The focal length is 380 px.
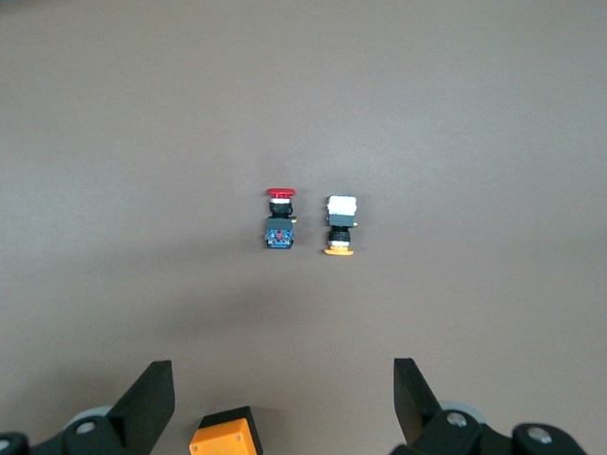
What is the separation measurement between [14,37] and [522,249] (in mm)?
742

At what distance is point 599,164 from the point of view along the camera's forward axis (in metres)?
0.497

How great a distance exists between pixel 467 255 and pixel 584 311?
0.185 meters

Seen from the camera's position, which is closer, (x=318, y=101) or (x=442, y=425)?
(x=442, y=425)

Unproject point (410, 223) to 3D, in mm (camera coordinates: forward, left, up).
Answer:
(511, -146, 5)

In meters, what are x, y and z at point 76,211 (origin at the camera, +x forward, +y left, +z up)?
(0.521, 0.315, 0.023)

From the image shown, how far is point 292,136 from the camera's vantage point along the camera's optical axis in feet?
1.656

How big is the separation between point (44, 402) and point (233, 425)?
11.38 inches

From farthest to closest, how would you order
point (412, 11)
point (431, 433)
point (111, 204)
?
point (111, 204), point (412, 11), point (431, 433)

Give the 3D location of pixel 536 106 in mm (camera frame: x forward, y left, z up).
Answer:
(493, -310, 162)

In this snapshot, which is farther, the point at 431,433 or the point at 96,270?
the point at 96,270

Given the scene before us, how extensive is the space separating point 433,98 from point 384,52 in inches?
3.50

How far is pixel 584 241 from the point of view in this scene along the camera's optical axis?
50.6 cm

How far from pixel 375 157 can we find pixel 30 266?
19.86 inches

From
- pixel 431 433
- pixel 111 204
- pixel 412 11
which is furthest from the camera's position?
pixel 111 204

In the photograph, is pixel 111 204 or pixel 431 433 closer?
pixel 431 433

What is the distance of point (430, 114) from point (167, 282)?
16.80 inches

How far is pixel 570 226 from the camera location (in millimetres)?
505

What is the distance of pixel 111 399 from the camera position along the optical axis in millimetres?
543

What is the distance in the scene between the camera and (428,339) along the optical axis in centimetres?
52.4

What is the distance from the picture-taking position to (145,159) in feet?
1.682

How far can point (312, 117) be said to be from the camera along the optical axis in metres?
0.502

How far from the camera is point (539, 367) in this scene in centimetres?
52.3
